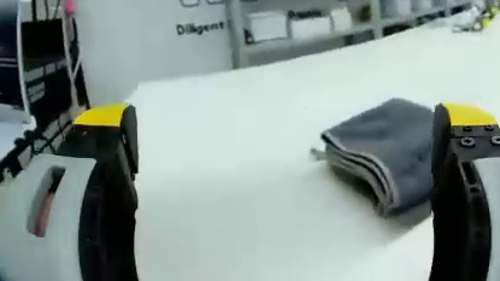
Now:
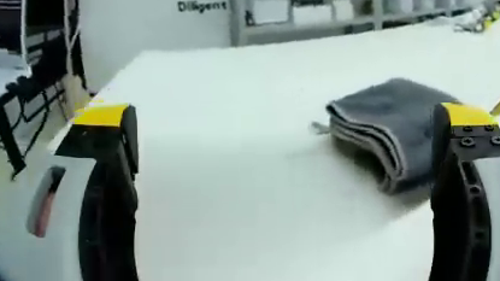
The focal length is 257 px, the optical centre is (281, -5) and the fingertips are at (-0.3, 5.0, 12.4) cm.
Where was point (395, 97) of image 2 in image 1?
[389, 120]
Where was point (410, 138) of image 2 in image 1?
[402, 165]
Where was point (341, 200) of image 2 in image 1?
[337, 225]
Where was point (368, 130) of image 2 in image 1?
[359, 160]
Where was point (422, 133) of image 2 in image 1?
[415, 158]
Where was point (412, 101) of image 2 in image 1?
[406, 124]
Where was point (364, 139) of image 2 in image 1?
[357, 168]
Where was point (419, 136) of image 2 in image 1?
[412, 162]
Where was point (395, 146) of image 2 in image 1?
[386, 177]
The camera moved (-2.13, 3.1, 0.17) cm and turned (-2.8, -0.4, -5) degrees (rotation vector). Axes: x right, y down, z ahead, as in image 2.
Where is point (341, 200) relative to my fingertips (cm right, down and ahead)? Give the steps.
In image 1: (337, 225)
Lens distortion: too large to triangulate
Depth by eye ≈ 19.1 cm
Right of the camera ≈ 6.0 cm
Down from the camera ≈ 20.5 cm
From the fingertips = (right, down, depth) - fingertips = (6.0, 20.5, 19.1) - (-0.3, 5.0, 12.4) = (6.3, 15.5, 6.7) cm
Would closing now pinch that exact spot? no
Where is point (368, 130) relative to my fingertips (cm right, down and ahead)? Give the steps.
In image 1: (359, 160)
Lens distortion: large, but it mostly cancels out here
Corrected for the turn = (359, 160) rotated by (2.8, 0.4, 5) degrees = (345, 149)
Disparity in x = 345 - 368 = -23 px
Pixels from centre = 345 - 281 = 64 px
Depth = (focal length * move right - pixels from centre * move ahead) / disparity = (257 * (-2.13) - 64 * 0.17) / (-23) = (-547.41 - 10.88) / (-23) = -558.29 / (-23) = 24.3 cm
Right of the camera ≈ 9.5 cm
Down from the camera ≈ 14.8 cm
From the fingertips = (right, down, depth) - fingertips = (9.5, 14.8, 24.3) - (-0.3, 5.0, 12.4) = (9.8, 9.8, 11.9) cm
Would closing now pinch that exact spot? no
